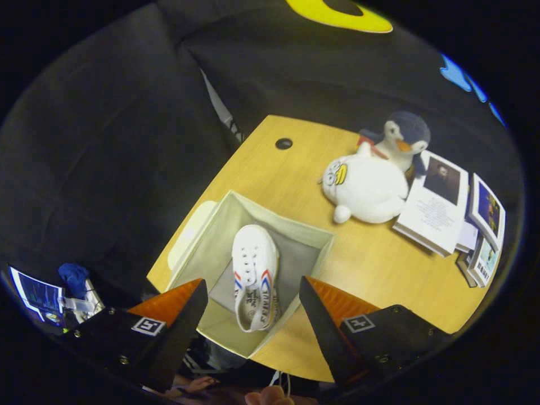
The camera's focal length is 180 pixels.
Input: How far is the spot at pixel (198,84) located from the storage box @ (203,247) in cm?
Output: approximately 81.1 cm
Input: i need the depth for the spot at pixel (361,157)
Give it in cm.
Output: approximately 33.6 cm
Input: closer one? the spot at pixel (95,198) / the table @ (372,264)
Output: the table @ (372,264)
